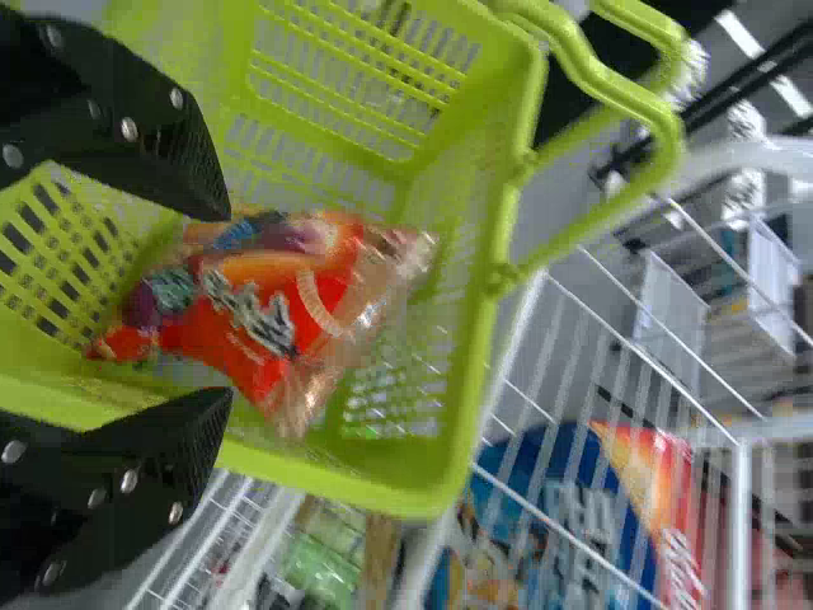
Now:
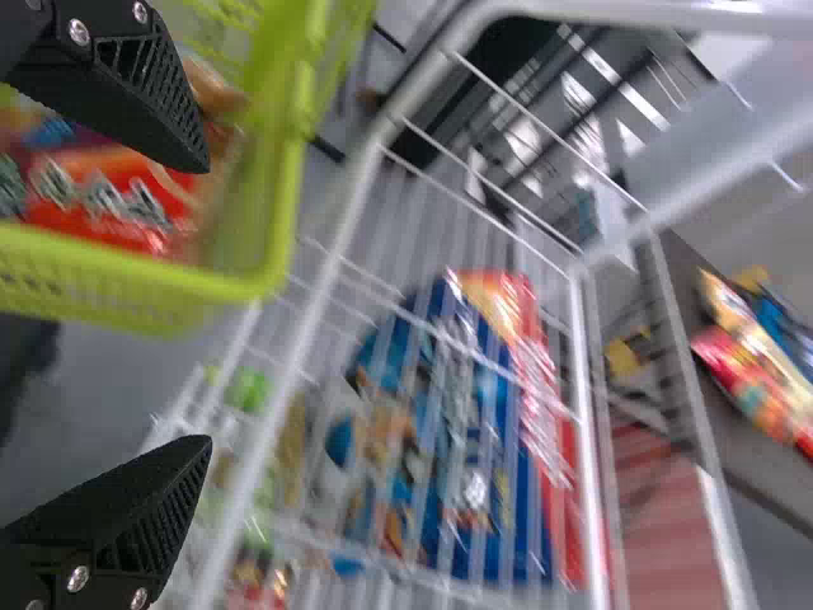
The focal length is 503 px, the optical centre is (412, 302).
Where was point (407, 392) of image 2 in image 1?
[518, 551]
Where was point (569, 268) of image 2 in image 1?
[741, 432]
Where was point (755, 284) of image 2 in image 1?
out of view
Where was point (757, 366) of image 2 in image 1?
out of view
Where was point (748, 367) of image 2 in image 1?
out of view
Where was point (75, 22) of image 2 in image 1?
on the gripper
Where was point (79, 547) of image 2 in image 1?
on the gripper
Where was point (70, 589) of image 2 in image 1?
on the gripper
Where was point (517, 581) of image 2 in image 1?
out of view
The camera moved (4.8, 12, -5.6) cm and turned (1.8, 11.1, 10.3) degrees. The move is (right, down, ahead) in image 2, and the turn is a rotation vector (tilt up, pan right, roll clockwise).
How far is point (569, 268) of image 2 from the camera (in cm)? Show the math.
Same point in image 1: (741, 432)
Lens distortion: small
With the camera's turn undone = (741, 432) rotated by (-1.8, -11.1, -10.3) degrees = (635, 388)
Shift in y = 388 - 268 = 120 px
Pixels from centre = 388 - 302 = 86 px
Depth = (focal length × move down - pixels from centre × move ahead) / shift = (503 × 12 - 86 × (-5.6)) / 120 = (6036 - (-481.6)) / 120 = 6517.6 / 120 = 54.3 cm
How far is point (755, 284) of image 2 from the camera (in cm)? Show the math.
Same point in image 1: out of view, so can't triangulate
Estimated depth ≈ 157.5 cm
